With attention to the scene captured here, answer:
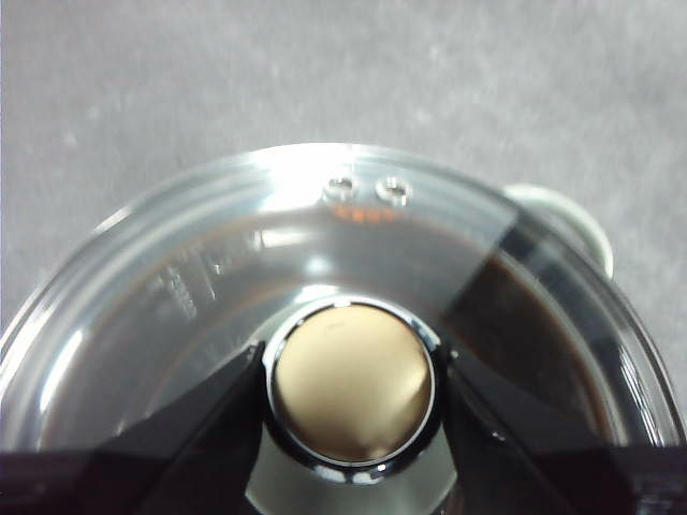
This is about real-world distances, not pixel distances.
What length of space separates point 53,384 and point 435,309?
166 mm

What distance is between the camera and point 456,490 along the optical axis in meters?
0.131

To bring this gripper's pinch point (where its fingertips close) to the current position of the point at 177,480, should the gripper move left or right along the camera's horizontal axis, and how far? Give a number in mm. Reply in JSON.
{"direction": "left", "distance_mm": 26}

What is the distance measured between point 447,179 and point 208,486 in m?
0.172

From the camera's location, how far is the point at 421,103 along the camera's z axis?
44.3 centimetres

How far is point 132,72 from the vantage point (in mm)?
438

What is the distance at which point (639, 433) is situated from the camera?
0.184 metres

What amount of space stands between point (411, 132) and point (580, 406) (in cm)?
28.2

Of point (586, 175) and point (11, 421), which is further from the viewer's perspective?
point (586, 175)

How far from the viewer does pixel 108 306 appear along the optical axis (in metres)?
0.195

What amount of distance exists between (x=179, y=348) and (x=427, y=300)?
0.399 ft

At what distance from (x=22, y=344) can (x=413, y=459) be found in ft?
0.478

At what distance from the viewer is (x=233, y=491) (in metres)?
0.098

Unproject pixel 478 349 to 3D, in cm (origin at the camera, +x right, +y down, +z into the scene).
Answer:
(6.4, 4.6, 24.5)

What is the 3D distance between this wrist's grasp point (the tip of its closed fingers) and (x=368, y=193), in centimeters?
10.8

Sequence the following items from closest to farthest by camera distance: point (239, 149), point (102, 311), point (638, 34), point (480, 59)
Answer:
point (102, 311) → point (239, 149) → point (480, 59) → point (638, 34)

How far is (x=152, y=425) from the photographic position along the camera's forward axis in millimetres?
87

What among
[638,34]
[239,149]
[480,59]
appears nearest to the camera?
[239,149]

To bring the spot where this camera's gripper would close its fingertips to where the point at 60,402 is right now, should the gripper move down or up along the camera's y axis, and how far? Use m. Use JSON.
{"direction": "down", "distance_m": 0.027}

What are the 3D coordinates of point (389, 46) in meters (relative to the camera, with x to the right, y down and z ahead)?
(0.037, -0.209, 0.482)

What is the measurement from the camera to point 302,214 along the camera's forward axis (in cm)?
22.8

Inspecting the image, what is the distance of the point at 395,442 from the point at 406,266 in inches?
5.35

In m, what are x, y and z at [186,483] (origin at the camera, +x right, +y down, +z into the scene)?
(-0.026, 0.036, 0.077)

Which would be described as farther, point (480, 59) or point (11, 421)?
point (480, 59)

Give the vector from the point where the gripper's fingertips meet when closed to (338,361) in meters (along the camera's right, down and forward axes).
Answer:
(-0.003, -0.003, -0.020)

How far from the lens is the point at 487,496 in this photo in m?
0.091
